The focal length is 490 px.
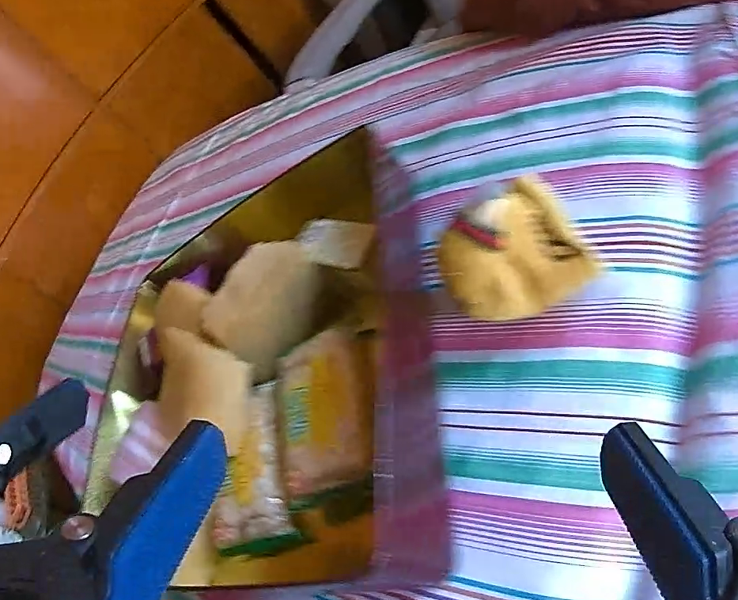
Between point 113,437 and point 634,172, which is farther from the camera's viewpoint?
point 113,437

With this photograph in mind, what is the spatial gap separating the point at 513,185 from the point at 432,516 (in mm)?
145

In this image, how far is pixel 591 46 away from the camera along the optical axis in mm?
293

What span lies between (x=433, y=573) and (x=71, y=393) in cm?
14.9

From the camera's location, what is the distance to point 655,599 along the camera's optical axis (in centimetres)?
13.0

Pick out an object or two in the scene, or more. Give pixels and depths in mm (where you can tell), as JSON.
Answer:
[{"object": "gold tray", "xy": [367, 223]}, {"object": "yellow sock", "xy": [516, 253], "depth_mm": 200}]

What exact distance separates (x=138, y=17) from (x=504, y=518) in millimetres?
1172

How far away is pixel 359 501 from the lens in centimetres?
22.0

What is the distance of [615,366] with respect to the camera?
18.8cm

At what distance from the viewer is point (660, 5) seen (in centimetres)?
25.9

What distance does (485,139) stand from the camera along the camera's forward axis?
31.1 centimetres

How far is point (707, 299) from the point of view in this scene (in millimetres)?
177

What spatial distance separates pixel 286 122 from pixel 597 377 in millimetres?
466

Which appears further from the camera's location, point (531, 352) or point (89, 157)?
point (89, 157)

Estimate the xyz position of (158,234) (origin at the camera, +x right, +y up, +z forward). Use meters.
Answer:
(-0.285, 0.085, 0.610)

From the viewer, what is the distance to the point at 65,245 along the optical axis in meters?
0.82

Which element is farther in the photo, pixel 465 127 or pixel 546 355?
pixel 465 127

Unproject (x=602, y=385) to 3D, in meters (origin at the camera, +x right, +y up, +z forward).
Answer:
(0.098, -0.037, 0.187)
